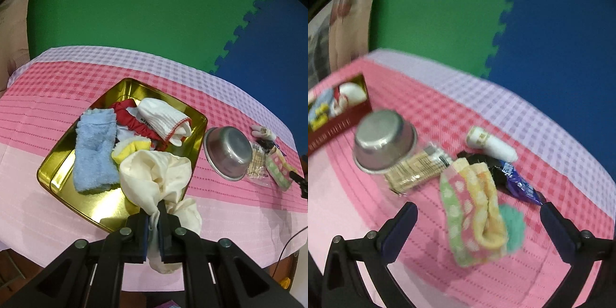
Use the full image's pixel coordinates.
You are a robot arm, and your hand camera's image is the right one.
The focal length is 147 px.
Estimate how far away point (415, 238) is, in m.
0.160
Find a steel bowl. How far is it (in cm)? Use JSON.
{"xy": [385, 140], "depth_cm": 17.9}
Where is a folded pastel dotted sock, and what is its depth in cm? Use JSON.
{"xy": [470, 211], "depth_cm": 15.7}
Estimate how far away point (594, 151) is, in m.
0.327
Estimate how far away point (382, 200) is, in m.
0.172
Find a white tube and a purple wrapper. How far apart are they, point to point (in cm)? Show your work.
White tube: pixel (492, 143), depth ≈ 20.8 cm
Purple wrapper: pixel (518, 185), depth ≈ 20.7 cm
Difference in the image plane ≈ 7.1 cm
Depth difference = 20.8 - 20.7 = 0.1 cm
Distance = sqrt(difference in the image plane^2 + depth difference^2) = sqrt(7.1^2 + 0.1^2) = 7.1 cm
